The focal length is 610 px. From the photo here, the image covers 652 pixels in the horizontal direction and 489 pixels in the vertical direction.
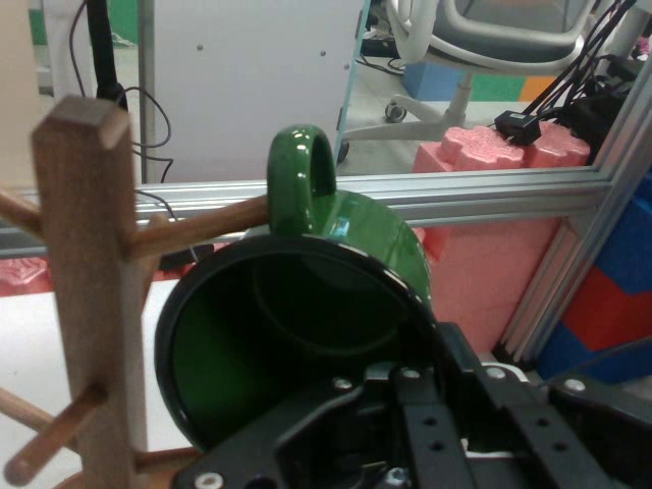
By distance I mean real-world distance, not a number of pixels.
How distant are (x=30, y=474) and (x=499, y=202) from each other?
2.857 ft

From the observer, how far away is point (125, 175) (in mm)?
200

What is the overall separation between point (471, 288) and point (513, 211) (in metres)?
0.255

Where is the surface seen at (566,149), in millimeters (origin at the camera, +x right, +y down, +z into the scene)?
(433, -171, 1121)

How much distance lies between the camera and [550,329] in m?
1.312

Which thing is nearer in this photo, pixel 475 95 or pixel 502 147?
pixel 502 147

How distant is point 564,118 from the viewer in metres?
1.220

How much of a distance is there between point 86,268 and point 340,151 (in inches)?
70.47

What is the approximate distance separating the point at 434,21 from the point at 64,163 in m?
1.485

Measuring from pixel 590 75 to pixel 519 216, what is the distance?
1.189 feet

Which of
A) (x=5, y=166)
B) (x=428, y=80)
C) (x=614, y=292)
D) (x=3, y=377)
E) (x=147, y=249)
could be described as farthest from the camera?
(x=428, y=80)

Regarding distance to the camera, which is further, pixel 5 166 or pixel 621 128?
pixel 621 128

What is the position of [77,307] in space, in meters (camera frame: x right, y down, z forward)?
(-0.090, 0.023, 0.225)

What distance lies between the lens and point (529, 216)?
40.64 inches

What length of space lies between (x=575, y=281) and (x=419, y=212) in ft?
1.570

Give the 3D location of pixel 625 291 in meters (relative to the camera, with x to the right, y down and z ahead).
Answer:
(0.555, 0.090, 1.158)

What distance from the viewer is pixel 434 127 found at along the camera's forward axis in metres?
1.934

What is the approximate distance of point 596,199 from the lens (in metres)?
1.075

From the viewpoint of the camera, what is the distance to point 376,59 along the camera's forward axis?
2.822 m

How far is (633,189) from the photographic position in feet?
3.537

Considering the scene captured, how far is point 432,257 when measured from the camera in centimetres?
112.5

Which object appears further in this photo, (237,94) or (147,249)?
(237,94)

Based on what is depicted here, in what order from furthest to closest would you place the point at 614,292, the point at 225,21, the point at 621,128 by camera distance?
the point at 614,292, the point at 621,128, the point at 225,21
